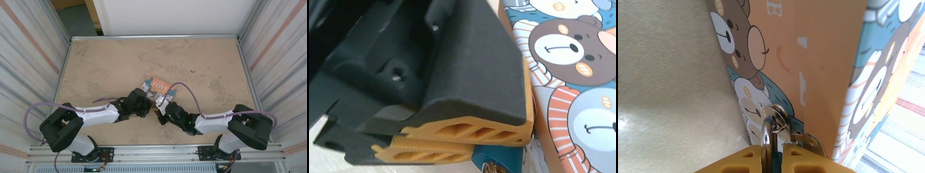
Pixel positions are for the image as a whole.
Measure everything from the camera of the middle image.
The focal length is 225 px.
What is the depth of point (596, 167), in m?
0.085
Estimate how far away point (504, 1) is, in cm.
14.1
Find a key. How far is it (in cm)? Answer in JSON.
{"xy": [489, 171], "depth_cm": 9.1}
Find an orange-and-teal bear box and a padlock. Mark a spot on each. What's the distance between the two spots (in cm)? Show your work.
Orange-and-teal bear box: pixel (607, 84), depth ≈ 10.7 cm
Padlock: pixel (500, 156), depth ≈ 9.5 cm
Gap in the image plane ≈ 6.0 cm
Depth gap = 10.7 - 9.5 = 1.2 cm
Straight-line distance = √(gap in the image plane² + depth gap²) = √(6.0² + 1.2²) = 6.1 cm
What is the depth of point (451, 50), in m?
0.061
